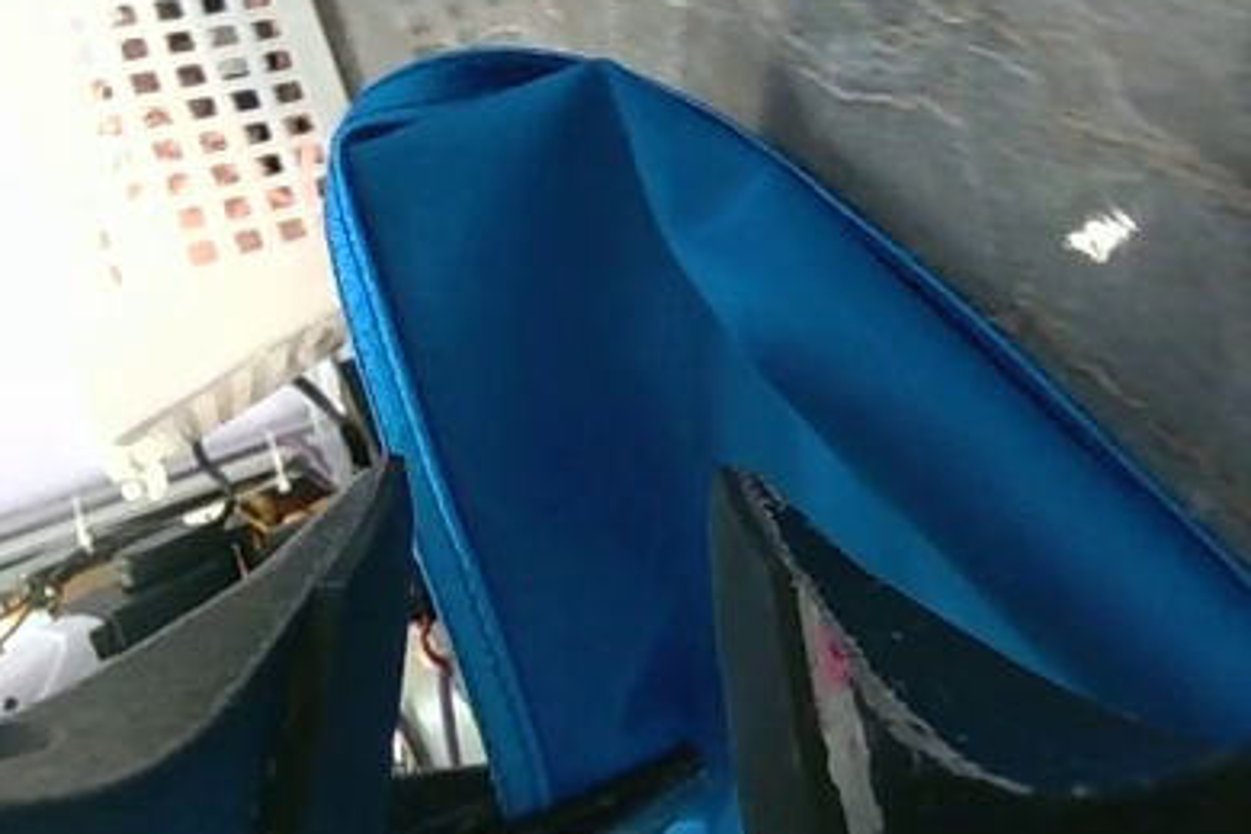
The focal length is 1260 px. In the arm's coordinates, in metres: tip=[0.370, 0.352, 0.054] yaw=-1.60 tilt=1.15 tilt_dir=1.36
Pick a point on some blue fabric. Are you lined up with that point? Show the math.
Blue fabric: pixel (607, 303)
Spot straight below the gripper: (783, 418)
Gap right in the picture ≈ -0.025 m
Gap up in the picture ≈ 0.005 m
Picture right, in the arm's axes = (cos(yaw), sin(yaw)) = (cos(-1.60), sin(-1.60)) = (-0.029, -1.000)
Picture up, in the arm's axes = (-sin(yaw), cos(yaw)) = (1.000, -0.029)
Move = gap right × picture right + gap up × picture up = -0.025 × (-0.029, -1.000) + 0.005 × (1.000, -0.029) = (0.006, 0.025) m
Target = tip + move = (0.370, 0.352) + (0.006, 0.025) = (0.376, 0.377) m
Length of the move = √(0.006² + 0.025²) = 0.026 m
Lined up (within 0.02 m)? 0.026 ≥ 0.02, so no
